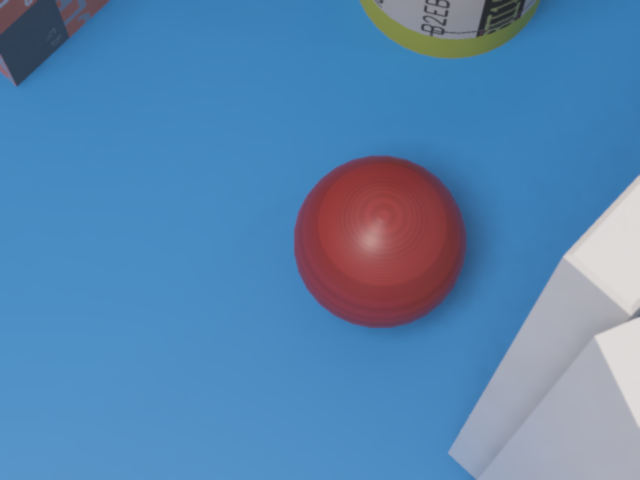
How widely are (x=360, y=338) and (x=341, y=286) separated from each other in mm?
41

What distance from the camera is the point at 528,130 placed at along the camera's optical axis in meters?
0.46

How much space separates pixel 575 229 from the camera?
0.45 metres

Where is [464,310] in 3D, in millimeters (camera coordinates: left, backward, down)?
(-44, -441, 22)

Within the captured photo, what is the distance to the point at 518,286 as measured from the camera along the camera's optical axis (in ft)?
1.45

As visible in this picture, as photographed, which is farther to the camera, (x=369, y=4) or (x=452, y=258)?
(x=369, y=4)

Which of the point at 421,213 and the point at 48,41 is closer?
the point at 421,213

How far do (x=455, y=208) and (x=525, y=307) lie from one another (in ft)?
0.16

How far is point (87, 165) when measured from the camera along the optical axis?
0.45 metres

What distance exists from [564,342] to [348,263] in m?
0.14

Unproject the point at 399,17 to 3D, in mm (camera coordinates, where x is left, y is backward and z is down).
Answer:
(-25, -449, -70)

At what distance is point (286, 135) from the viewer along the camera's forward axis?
457 mm

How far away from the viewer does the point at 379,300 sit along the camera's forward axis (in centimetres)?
40.1

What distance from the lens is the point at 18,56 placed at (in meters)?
0.45

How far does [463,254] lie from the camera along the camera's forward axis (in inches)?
16.27

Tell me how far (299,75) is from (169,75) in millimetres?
42

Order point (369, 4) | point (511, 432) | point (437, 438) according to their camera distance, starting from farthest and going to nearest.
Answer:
point (369, 4)
point (437, 438)
point (511, 432)
